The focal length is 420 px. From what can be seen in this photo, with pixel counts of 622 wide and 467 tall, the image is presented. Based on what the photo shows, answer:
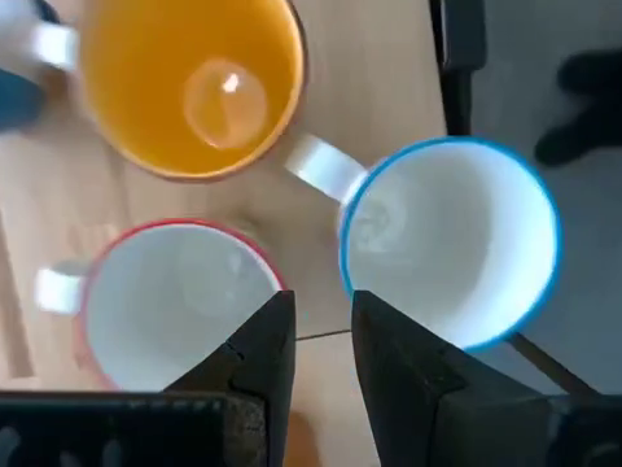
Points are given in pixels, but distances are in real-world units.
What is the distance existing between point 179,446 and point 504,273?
0.530 ft

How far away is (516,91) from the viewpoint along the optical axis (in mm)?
937

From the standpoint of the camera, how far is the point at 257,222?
263 millimetres

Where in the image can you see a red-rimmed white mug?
(171, 305)

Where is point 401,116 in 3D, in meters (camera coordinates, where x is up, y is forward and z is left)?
(0.071, 0.258, -0.054)

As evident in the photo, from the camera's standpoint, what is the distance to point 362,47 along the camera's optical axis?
0.251 metres

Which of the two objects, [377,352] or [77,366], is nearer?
[377,352]

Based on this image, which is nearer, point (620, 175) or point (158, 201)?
point (158, 201)

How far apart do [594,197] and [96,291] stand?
1.095 m

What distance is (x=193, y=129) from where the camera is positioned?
0.250 metres

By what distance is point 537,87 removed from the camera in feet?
3.068

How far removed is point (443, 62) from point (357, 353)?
213 millimetres

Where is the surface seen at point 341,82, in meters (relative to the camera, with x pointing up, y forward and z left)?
(0.091, 0.254, -0.018)

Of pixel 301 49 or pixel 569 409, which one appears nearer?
pixel 569 409

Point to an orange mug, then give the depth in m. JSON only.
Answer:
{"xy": [191, 78], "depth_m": 0.241}

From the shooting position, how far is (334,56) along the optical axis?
25.1 centimetres

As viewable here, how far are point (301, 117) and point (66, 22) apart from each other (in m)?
0.182

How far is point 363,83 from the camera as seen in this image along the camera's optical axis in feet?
0.834

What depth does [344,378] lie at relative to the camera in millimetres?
324

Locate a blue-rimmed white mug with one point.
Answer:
(451,240)
